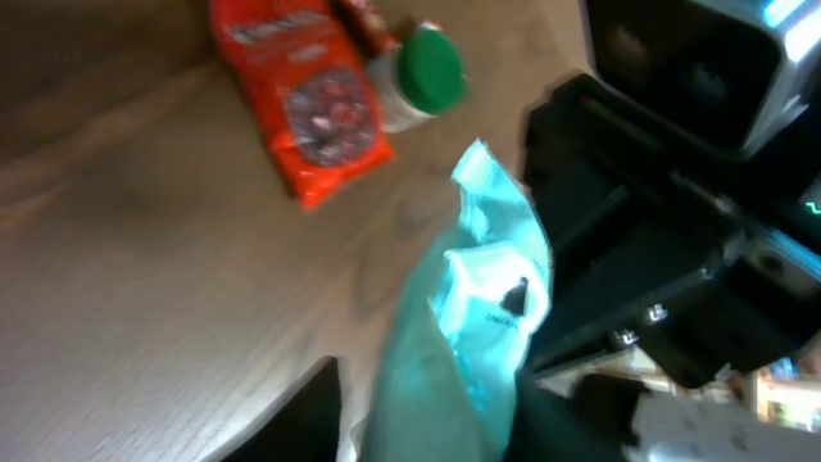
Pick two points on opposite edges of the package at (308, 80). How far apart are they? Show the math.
Real span ≈ 9.5 cm
Endpoints: (253, 108), (357, 57)
Span in the image = √((357 − 253)² + (108 − 57)²) = 116 px
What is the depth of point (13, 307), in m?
0.219
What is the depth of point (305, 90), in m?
0.316
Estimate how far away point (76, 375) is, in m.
0.232
